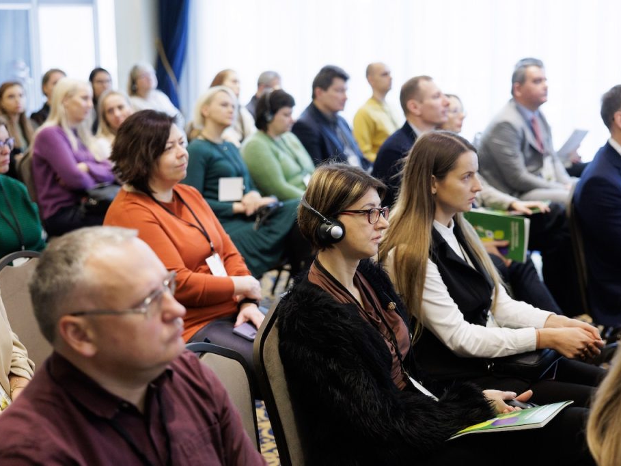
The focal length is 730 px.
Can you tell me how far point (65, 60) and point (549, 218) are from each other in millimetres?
7143

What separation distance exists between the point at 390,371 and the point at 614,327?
2219 mm

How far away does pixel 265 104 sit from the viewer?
4.72 metres

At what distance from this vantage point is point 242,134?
6561mm

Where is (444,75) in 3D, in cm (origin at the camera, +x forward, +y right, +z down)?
(774, 142, -167)

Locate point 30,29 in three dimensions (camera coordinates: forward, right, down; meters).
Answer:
(9.18, -3.54, -2.58)

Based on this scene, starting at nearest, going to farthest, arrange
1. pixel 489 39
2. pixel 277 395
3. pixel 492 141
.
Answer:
pixel 277 395 → pixel 492 141 → pixel 489 39

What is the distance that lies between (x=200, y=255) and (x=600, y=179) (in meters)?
1.96

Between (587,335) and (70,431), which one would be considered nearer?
(70,431)

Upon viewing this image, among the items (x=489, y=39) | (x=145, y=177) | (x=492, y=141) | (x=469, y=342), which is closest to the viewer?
(x=469, y=342)

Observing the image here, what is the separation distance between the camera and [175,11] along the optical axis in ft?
31.3

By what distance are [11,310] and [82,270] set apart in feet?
4.74

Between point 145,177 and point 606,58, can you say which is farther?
point 606,58

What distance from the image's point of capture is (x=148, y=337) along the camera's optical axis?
1.18m

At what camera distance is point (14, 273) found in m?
2.50

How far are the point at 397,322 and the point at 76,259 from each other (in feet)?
3.59

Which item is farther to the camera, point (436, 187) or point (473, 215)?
point (473, 215)

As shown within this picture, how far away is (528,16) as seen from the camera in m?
7.22

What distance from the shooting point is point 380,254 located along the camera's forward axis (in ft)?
7.75

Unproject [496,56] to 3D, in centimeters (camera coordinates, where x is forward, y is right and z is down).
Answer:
(742, 189, -180)

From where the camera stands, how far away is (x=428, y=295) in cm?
230

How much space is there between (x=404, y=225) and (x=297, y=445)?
90 cm

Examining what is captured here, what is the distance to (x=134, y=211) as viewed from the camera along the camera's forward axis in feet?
8.96
